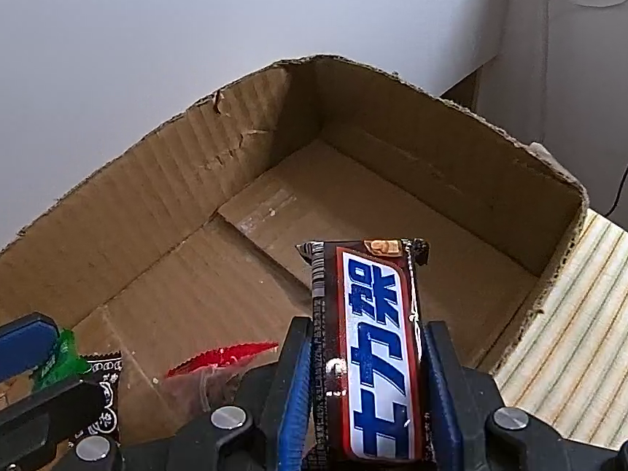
What's the minimum gripper opening that fits around the blue-and-white label in meters?
0.016
How far into the scene is the cardboard box, counting from the camera in meters?
0.219
Depth estimate for the blue-and-white label, please. [meters]
0.092
